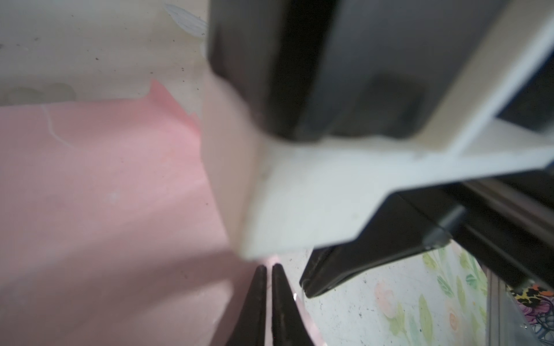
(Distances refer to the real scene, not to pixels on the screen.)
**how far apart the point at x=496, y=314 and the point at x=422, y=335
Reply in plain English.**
My estimate is 287 mm.

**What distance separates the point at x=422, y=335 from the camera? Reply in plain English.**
Roughly 259 mm from the viewpoint.

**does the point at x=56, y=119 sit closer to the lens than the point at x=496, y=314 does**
yep

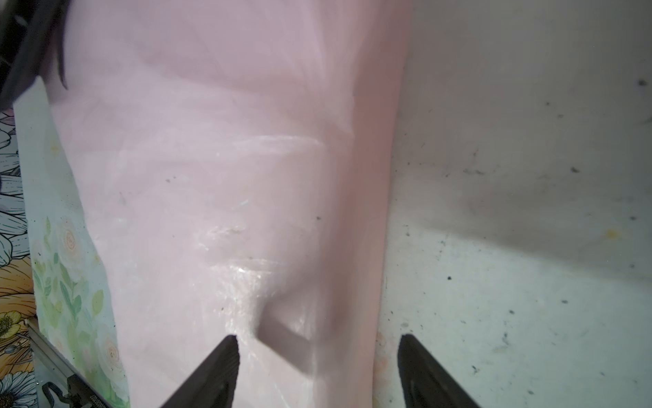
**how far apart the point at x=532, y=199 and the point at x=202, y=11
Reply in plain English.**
My estimate is 164 mm.

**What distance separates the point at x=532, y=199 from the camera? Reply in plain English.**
Roughly 123 mm from the viewpoint.

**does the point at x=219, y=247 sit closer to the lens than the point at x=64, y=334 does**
yep

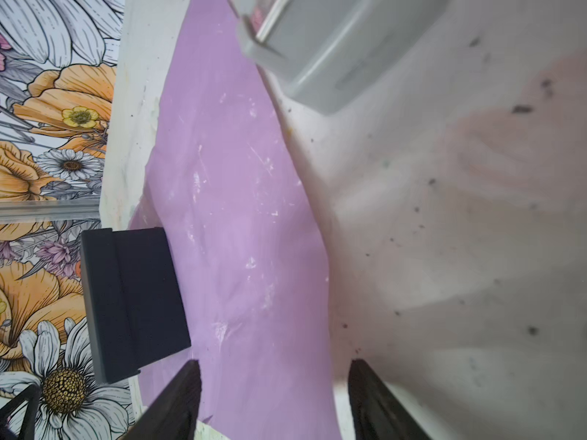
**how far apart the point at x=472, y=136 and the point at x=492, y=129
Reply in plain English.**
My estimate is 4 mm.

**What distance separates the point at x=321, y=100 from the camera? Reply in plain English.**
Roughly 95 mm from the viewpoint.

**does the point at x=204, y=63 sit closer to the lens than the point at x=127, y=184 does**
yep

